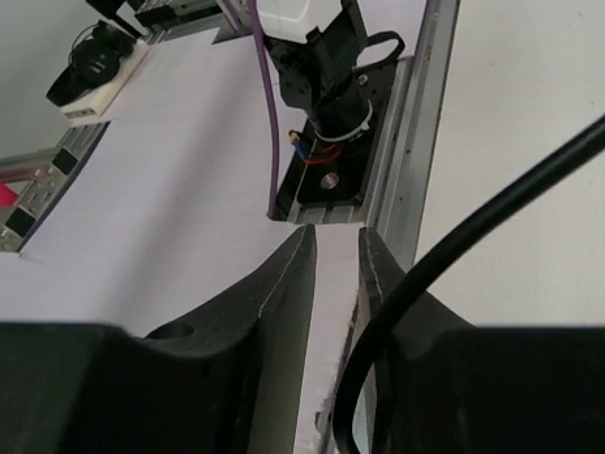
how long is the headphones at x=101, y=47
15.6 centimetres
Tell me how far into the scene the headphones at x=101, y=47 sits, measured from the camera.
82.5 centimetres
